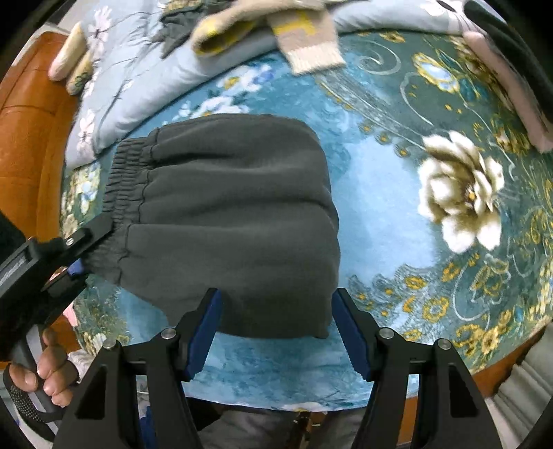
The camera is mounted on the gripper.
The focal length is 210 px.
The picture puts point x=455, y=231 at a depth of 18.1 cm.
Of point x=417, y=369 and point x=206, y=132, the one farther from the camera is point x=206, y=132.
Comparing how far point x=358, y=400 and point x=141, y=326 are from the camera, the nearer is point x=358, y=400.
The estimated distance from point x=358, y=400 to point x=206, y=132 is 34.3 cm.
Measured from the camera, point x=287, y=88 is 24.7 cm away.
